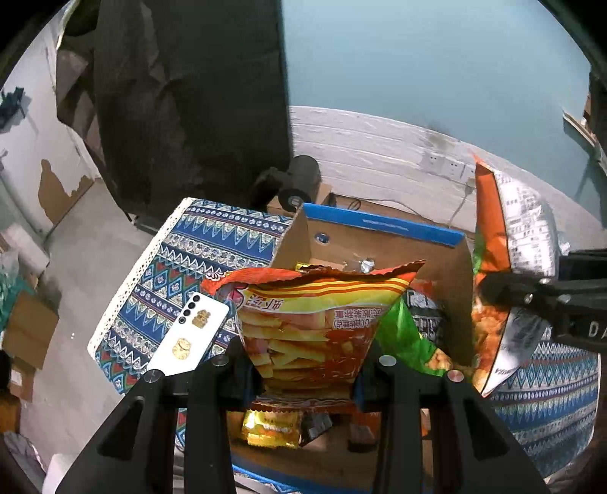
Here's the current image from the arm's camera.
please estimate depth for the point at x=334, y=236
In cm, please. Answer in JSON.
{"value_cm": 32.6}
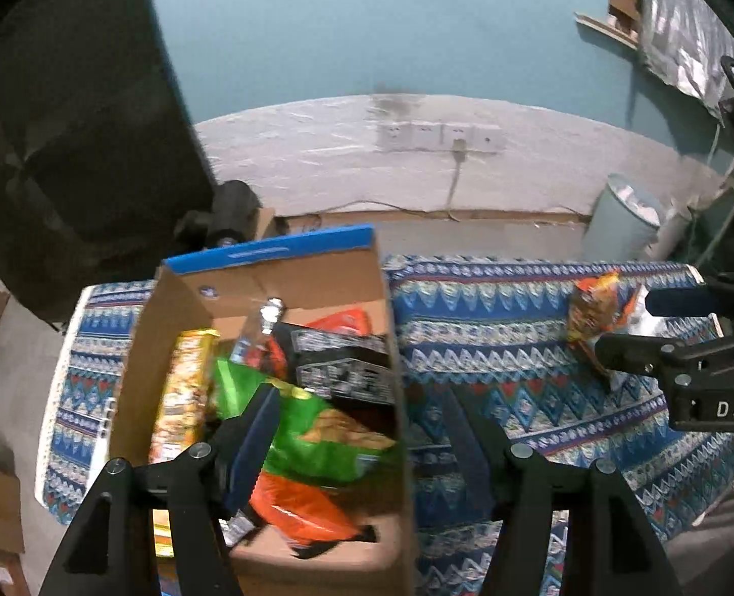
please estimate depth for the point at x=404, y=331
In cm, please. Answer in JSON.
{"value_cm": 31.1}
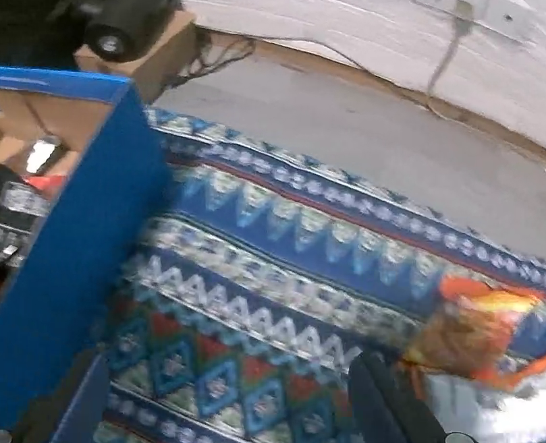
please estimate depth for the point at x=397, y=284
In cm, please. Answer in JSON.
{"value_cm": 29.1}
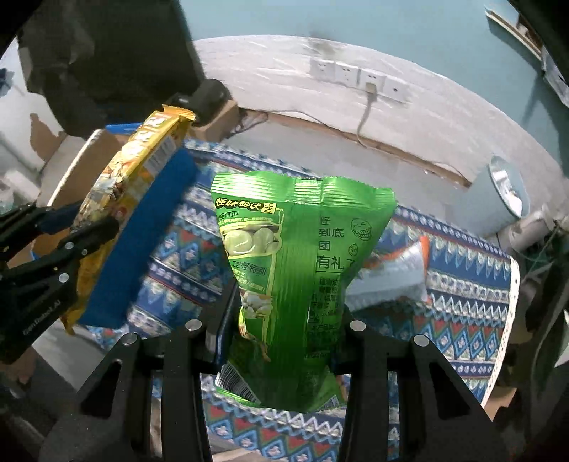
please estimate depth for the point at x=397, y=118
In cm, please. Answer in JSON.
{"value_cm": 61.1}
